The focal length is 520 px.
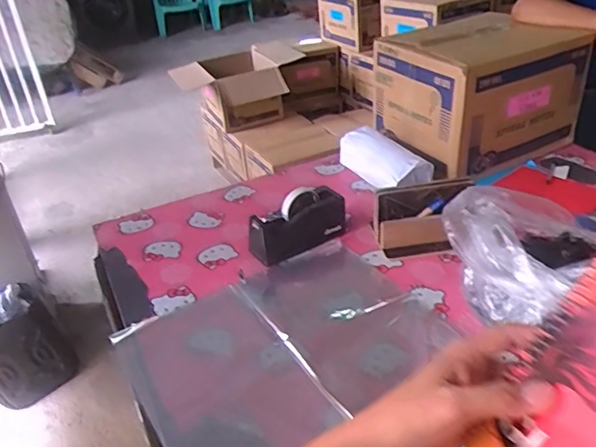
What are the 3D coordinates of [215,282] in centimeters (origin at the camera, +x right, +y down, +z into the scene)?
(-16.7, 12.0, 105.7)

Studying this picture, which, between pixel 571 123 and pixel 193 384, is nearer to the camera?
pixel 193 384

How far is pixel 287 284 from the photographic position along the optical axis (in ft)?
3.549

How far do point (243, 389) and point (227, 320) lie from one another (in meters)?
0.175

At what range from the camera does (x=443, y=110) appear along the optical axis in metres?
1.244

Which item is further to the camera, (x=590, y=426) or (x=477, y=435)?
(x=477, y=435)

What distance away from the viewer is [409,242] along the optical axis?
108.4 cm

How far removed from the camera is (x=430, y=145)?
1332 millimetres

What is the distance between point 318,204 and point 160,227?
1.339ft

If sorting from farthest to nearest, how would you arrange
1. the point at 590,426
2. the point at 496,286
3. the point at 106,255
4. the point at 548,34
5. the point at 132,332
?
the point at 548,34, the point at 106,255, the point at 132,332, the point at 496,286, the point at 590,426

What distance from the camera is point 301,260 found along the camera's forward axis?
1.095m

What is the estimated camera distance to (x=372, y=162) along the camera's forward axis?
139.2cm

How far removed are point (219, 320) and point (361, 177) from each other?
60.9cm

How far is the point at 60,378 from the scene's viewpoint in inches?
79.96

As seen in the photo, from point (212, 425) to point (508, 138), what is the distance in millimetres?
1000

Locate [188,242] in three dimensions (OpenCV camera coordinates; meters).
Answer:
(-0.252, 0.043, 1.202)

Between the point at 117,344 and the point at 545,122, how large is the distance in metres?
1.164

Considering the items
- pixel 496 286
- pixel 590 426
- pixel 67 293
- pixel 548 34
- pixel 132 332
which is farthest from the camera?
pixel 67 293

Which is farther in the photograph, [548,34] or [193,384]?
[548,34]

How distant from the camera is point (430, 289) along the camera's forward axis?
964 millimetres

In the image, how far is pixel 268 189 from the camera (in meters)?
1.356

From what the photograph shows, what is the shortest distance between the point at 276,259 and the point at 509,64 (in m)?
0.689

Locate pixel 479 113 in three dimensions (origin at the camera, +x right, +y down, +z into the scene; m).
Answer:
(0.426, -0.259, 1.229)
